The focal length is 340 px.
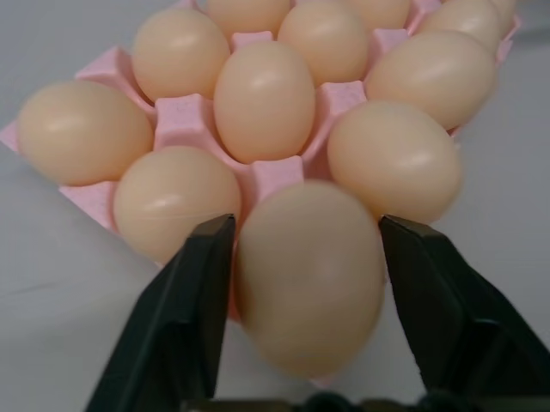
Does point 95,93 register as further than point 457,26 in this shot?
No

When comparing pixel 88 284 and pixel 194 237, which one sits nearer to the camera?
pixel 194 237

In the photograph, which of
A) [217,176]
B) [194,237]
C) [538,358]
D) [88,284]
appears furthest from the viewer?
[88,284]

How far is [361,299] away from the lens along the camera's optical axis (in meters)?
0.081

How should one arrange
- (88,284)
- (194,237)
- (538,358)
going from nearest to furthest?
(538,358) < (194,237) < (88,284)

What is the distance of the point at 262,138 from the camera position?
11.6 cm

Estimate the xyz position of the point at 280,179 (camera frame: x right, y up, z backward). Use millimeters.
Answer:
(2, 9, -111)

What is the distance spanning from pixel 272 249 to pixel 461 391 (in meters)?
0.049

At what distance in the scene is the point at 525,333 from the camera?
6.1 centimetres

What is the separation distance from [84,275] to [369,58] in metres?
0.146

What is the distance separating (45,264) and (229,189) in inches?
3.14

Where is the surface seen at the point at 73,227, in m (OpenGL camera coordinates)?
(-0.080, -0.008, -0.134)

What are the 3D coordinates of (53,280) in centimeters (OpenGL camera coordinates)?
(-8.2, -2.7, -12.4)

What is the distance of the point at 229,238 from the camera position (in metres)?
0.095

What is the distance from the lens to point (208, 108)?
0.408 feet

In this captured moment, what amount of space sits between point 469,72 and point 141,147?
0.385ft

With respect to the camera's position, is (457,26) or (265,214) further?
(457,26)

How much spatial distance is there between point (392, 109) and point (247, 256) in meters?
0.065

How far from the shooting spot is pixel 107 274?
0.416ft

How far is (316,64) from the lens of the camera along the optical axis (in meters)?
0.129

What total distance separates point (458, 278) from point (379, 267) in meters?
0.024

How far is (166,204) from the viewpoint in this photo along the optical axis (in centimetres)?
9.3

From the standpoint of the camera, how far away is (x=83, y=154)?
106 mm
